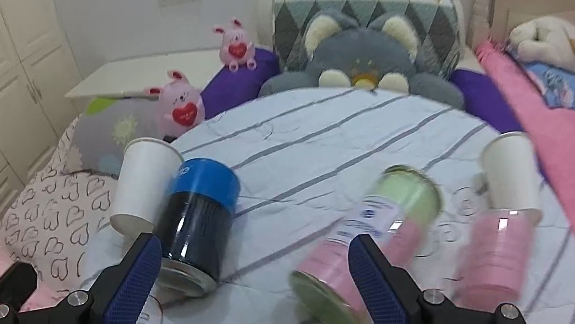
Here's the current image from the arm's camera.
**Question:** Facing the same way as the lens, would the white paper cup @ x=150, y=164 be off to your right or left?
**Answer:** left

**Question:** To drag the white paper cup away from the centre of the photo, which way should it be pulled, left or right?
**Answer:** left

